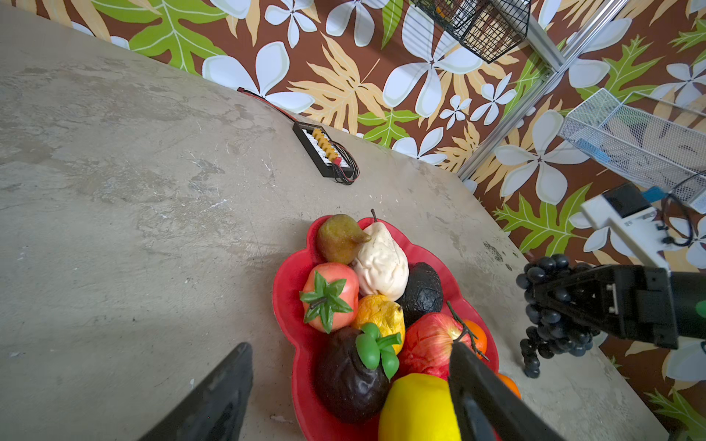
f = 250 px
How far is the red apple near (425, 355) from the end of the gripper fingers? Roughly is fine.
6in

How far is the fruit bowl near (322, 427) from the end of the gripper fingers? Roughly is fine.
4in

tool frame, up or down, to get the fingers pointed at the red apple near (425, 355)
down

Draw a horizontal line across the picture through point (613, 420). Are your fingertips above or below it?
above

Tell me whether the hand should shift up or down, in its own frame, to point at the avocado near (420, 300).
down

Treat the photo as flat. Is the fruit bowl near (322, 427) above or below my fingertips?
below

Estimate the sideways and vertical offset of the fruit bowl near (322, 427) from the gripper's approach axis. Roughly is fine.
left 1in; down 4in

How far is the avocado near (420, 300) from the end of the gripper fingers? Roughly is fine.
8in

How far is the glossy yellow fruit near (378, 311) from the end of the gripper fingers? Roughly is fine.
6in

